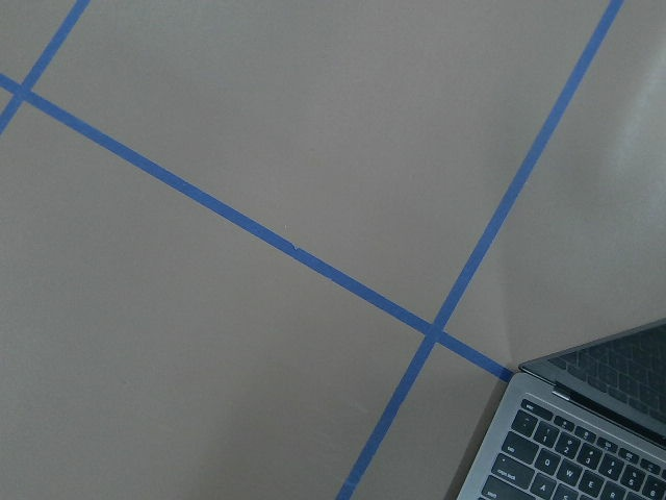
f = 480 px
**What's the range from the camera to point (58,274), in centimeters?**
Depth: 39.8 centimeters.

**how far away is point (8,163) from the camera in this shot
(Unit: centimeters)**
Around 40.5 centimeters.

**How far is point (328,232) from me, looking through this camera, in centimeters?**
Maybe 40.3 centimeters.

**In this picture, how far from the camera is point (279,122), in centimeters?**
It's roughly 41.1 centimeters from the lens.

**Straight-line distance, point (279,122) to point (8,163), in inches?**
They're about 9.1 inches apart.

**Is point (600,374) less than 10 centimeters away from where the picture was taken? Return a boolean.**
False

